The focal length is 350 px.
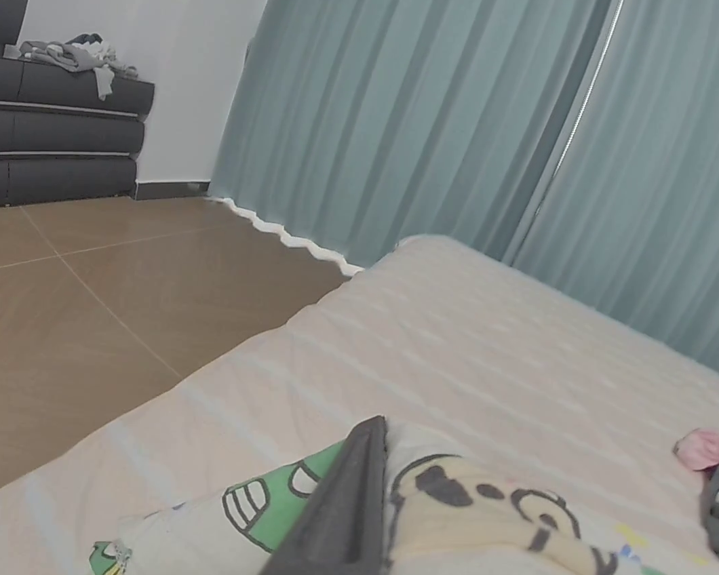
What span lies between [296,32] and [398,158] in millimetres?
845

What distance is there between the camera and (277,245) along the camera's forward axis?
1707 mm

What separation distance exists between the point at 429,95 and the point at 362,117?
1.059 ft

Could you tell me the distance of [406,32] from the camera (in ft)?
4.216

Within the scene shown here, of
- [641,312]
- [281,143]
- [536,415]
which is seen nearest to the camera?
[536,415]

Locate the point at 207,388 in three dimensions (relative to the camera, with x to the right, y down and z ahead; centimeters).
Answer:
(-13.5, 9.1, 29.9)

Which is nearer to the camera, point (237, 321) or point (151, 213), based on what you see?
point (237, 321)

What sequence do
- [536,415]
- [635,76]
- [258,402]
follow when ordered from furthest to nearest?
[635,76], [536,415], [258,402]

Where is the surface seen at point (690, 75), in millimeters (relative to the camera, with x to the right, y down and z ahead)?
(1309, -802, 868)

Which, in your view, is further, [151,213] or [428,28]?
[151,213]

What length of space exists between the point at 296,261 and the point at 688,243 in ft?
5.653

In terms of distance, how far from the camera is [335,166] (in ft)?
5.305

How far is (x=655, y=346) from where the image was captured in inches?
34.84

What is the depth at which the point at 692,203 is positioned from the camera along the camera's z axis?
3.337 ft

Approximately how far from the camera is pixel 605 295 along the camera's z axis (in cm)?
126.8

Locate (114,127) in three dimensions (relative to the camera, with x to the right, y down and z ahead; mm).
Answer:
(-1062, -648, 1236)

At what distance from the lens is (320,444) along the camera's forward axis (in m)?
0.280

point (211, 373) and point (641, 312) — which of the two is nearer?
point (211, 373)

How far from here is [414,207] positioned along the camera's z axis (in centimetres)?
150.6

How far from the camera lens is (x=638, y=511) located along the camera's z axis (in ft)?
0.914

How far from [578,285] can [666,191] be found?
1.762ft

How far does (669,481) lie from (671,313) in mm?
1255

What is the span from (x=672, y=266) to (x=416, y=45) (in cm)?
145.8
